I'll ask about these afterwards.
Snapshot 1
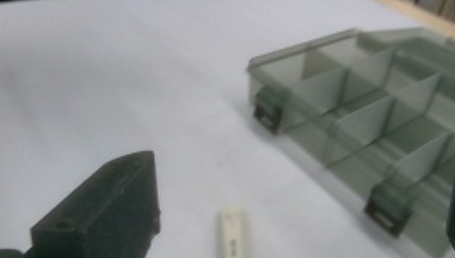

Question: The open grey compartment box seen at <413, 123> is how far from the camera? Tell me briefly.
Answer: About 26.2 centimeters.

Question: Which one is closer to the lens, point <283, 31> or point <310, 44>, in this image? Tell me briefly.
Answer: Point <310, 44>.

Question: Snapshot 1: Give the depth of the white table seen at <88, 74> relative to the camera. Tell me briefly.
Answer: 36.4 centimeters from the camera.

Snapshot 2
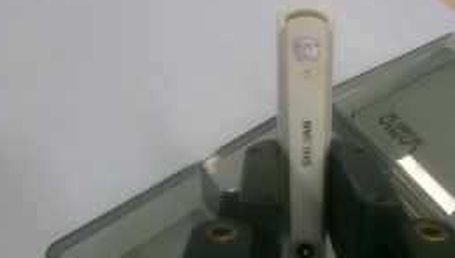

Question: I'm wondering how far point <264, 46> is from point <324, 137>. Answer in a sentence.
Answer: I'd say 17.7 centimeters.

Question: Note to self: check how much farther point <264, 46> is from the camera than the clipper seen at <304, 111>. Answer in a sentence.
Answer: My estimate is 16.9 centimeters.

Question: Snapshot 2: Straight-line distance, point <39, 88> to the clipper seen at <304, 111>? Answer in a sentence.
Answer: It's about 19.3 centimeters.

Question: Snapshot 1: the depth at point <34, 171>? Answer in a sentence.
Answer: That's 26.7 centimeters.

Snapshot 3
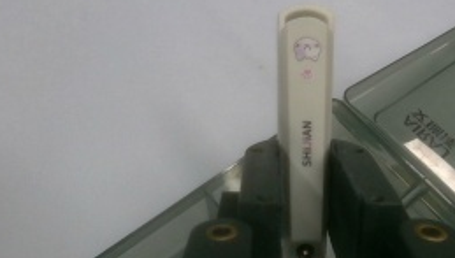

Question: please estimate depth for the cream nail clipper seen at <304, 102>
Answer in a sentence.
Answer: It's roughly 8.1 centimeters from the lens.

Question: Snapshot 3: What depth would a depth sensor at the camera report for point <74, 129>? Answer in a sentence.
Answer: Point <74, 129> sits about 19.8 centimeters away.

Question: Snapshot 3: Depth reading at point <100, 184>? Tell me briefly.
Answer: Depth: 18.2 centimeters.

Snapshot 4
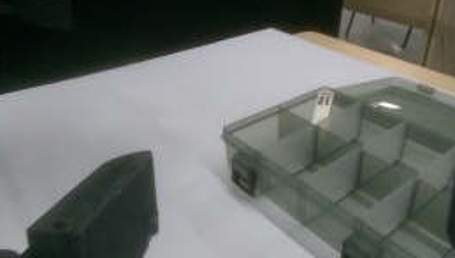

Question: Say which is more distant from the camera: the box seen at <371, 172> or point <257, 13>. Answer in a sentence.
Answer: Point <257, 13> is more distant.

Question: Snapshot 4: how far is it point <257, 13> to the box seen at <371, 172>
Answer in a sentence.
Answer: My estimate is 70.8 centimeters.

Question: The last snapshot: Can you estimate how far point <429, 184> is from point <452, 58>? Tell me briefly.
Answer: Around 181.7 centimeters, point to point.

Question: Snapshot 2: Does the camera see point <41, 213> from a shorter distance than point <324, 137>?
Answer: No.

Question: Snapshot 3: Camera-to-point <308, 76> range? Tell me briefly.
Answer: 8.1 centimeters from the camera.

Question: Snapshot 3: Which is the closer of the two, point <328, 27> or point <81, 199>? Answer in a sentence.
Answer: That would be point <328, 27>.

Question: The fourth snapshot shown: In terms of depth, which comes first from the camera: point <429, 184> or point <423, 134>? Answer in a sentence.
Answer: That's point <429, 184>.

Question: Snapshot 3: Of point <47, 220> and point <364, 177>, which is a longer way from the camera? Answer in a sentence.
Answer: The more distant is point <47, 220>.

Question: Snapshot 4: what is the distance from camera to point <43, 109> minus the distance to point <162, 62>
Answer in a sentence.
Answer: That's about -11.0 centimeters.

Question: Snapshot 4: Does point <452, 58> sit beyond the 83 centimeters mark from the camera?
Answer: Yes.

